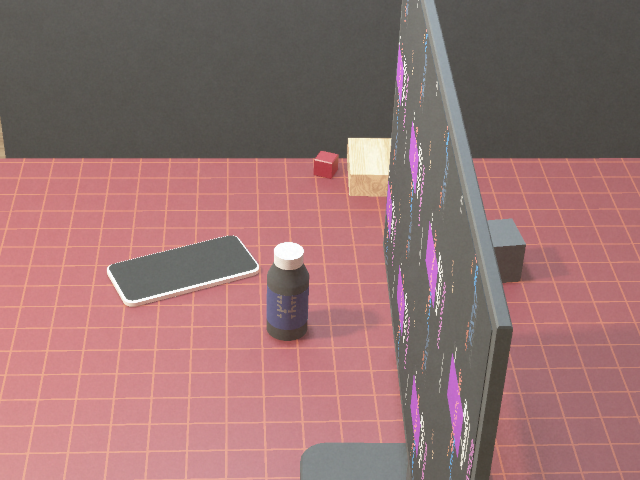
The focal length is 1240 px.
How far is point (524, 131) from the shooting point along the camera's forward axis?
1948 millimetres

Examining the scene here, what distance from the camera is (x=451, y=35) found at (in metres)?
1.845

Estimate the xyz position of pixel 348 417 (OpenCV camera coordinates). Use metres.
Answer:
(0.028, 0.172, 1.208)

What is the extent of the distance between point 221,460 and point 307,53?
33.35 inches

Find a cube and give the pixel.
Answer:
(326,164)

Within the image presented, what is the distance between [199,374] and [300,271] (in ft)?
0.476

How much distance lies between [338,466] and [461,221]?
1.558 ft

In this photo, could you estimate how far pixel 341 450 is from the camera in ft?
3.797

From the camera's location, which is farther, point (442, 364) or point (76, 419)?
point (76, 419)

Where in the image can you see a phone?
(182, 270)

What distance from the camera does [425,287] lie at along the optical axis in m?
0.886

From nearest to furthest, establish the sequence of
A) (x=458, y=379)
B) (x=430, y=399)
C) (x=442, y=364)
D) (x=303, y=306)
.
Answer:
(x=458, y=379)
(x=442, y=364)
(x=430, y=399)
(x=303, y=306)

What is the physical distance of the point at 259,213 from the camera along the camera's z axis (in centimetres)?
149.2

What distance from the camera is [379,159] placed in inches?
60.75

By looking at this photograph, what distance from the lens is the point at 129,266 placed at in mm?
1383

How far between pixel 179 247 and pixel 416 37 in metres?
0.537

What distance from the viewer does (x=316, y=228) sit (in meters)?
1.471

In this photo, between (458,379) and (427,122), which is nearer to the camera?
(458,379)

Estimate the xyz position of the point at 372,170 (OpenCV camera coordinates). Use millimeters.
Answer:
(64, -85, 1521)
